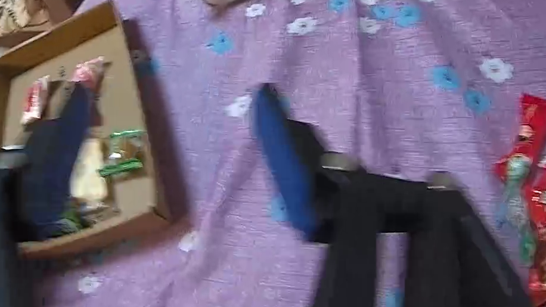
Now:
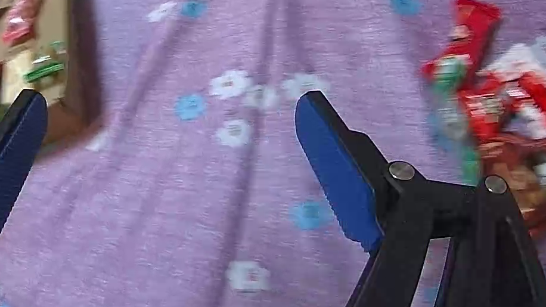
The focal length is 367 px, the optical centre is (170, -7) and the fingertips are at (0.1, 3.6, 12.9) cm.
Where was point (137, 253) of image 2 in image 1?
out of view
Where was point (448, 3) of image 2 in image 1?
[513, 98]
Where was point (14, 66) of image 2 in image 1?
[81, 156]
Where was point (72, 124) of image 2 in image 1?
[158, 224]
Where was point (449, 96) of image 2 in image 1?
[516, 191]
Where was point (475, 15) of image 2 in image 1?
[537, 113]
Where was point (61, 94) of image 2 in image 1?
[153, 202]
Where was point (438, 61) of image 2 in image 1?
[507, 160]
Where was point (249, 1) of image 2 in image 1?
[333, 99]
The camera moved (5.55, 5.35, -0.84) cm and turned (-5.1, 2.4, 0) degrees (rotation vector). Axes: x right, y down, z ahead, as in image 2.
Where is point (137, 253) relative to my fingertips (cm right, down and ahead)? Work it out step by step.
Same point in image 1: out of view, so can't triangulate
Estimated depth ≈ 16.9 cm
Right of the camera ≈ -1.8 cm
Down from the camera ≈ 14.8 cm
Offset = (right, down, depth) - fingertips = (-1.8, 14.8, 16.9) - (0.1, 3.6, 12.9) = (-1.9, 11.2, 4.0) cm
Is that point where the fingertips would close? no
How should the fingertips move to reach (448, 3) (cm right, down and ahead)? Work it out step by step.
Same point in image 1: (513, 98)
Lens distortion: too large to triangulate
Estimated depth ≈ 19.1 cm
Right of the camera ≈ 18.4 cm
Down from the camera ≈ 0.6 cm
Offset = (right, down, depth) - fingertips = (18.4, 0.6, 19.1) - (0.1, 3.6, 12.9) = (18.3, -3.0, 6.2) cm
Is that point where the fingertips would close? no
